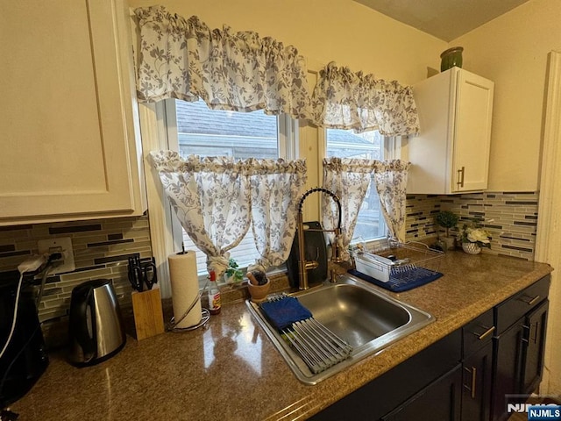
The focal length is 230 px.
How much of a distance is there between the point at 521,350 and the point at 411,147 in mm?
1330

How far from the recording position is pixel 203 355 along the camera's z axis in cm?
77

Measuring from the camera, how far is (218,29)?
1.01m

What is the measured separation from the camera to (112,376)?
2.29 feet

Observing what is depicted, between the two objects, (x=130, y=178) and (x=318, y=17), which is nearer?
(x=130, y=178)

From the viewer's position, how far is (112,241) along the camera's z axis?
917 mm

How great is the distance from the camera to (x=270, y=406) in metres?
0.58

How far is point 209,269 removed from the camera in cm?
104

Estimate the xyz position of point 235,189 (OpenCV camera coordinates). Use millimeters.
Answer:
(-212, -97, 1102)

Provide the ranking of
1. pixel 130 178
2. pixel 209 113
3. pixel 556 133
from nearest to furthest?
pixel 130 178, pixel 209 113, pixel 556 133

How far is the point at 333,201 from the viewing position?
138cm

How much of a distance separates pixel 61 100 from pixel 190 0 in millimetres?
748

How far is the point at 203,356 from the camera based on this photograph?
0.77 metres

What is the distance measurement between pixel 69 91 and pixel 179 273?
2.06 ft

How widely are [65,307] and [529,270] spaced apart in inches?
89.1

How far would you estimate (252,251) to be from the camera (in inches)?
50.2

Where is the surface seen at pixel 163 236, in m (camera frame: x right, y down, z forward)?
(-0.50, 0.11, 1.01)

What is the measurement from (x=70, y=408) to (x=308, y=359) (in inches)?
25.0

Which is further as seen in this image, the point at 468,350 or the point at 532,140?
the point at 532,140

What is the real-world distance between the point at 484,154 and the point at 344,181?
102cm

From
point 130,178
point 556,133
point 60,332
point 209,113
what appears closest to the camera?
point 130,178

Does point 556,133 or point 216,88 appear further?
point 556,133

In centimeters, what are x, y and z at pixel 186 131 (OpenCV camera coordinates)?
(-43, -36, 108)
